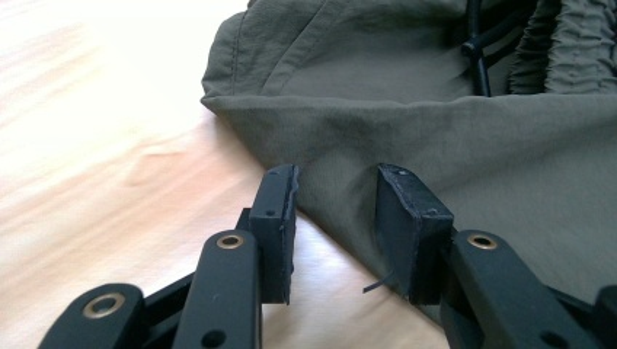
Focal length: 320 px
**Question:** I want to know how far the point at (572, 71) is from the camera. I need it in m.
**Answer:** 0.123 meters

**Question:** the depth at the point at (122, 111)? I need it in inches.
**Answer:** 5.4 inches

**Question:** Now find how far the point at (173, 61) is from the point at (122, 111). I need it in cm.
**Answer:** 3.5 centimeters

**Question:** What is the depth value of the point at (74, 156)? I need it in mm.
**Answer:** 126 millimeters

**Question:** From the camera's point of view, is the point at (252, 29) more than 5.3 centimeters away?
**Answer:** Yes

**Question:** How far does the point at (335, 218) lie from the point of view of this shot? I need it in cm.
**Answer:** 9.7 centimeters

